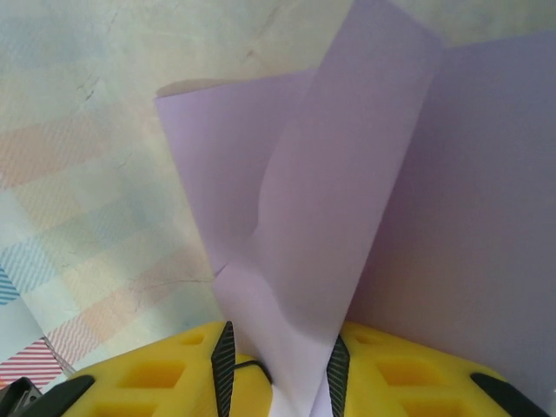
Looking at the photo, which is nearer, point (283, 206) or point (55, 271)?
point (283, 206)

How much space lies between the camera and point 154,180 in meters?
0.12

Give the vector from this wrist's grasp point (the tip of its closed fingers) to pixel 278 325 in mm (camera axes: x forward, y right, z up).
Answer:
(17, 0, -2)

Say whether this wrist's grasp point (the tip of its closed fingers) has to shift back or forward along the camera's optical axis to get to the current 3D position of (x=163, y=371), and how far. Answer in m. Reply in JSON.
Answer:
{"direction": "back", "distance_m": 0.021}

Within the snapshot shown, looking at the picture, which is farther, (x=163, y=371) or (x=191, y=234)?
(x=191, y=234)

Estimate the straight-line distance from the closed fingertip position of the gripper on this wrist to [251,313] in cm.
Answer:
3.0

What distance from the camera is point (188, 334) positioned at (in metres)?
0.08

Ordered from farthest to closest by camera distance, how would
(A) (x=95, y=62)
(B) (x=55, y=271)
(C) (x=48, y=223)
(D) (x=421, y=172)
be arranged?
(B) (x=55, y=271) > (C) (x=48, y=223) > (A) (x=95, y=62) > (D) (x=421, y=172)

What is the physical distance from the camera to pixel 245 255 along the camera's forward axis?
0.355ft

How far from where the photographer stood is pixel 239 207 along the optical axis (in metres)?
0.10

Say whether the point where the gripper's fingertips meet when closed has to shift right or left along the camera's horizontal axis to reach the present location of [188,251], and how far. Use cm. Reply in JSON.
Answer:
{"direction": "left", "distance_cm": 3.5}

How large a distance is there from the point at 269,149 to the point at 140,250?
10.4 cm

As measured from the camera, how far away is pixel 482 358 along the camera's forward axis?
7.2 centimetres

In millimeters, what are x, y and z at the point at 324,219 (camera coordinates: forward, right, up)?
(80, 12, -2)

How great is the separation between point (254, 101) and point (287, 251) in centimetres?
3.9

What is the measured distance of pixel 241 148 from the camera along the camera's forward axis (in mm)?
89

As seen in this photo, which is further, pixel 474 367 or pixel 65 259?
pixel 65 259

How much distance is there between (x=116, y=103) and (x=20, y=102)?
9.3 centimetres

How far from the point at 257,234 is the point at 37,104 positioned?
13.3cm

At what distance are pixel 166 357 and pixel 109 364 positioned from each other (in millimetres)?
11

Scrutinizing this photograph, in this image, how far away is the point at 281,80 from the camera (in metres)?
0.07

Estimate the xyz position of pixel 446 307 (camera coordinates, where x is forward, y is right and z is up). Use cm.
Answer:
(7.2, 3.7, -2.1)

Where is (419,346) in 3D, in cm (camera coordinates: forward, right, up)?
(7.3, 3.1, -2.9)

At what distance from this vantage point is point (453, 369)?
0.06m

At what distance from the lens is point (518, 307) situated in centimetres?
6.3

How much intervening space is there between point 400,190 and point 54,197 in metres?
0.21

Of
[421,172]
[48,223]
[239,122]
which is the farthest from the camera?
[48,223]
